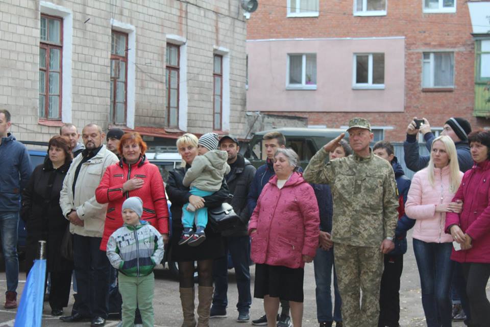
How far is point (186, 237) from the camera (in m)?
7.906
